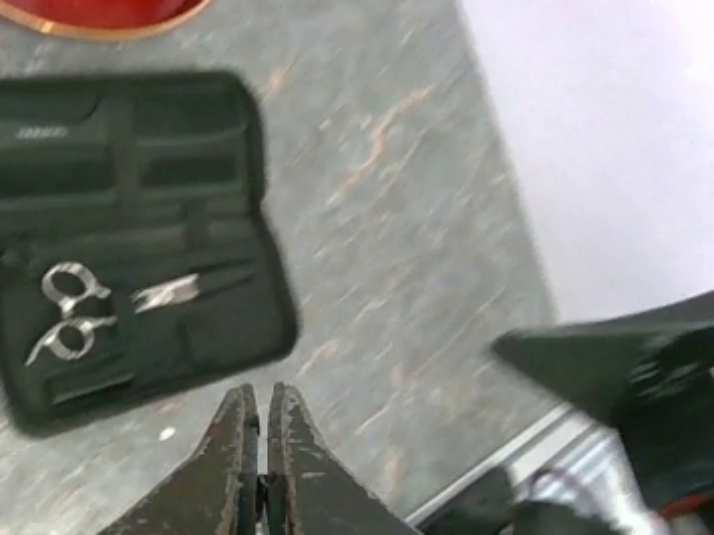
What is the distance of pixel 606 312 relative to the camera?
84.4 centimetres

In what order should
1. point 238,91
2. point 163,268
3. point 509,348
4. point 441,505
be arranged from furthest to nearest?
point 441,505 > point 238,91 > point 163,268 > point 509,348

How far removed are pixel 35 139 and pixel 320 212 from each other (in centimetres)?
24.3

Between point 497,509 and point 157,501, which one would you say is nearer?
point 157,501

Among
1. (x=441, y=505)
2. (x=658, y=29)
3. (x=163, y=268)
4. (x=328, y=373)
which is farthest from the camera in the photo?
(x=658, y=29)

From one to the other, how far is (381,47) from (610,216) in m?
0.285

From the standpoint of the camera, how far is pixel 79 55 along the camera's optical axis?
0.514 meters

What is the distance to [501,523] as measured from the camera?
0.615 metres

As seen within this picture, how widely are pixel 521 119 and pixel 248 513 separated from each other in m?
0.797

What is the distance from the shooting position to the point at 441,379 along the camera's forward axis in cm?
70.2

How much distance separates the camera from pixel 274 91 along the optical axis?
62.6cm

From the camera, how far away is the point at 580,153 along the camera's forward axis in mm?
812

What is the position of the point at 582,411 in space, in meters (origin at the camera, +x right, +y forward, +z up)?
(0.088, 0.317, -0.057)

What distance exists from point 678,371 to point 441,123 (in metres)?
0.491

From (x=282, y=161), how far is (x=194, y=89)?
10.0cm

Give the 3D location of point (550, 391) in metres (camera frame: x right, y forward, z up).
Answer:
(0.073, 0.307, -0.048)

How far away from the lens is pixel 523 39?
32.13 inches

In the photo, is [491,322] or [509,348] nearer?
[509,348]

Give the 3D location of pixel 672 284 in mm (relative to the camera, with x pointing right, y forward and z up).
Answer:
(302, 792, -18)

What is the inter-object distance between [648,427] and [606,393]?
24 millimetres

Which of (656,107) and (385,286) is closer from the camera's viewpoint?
(385,286)

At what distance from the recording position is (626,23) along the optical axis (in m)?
0.752

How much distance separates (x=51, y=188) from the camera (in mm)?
468
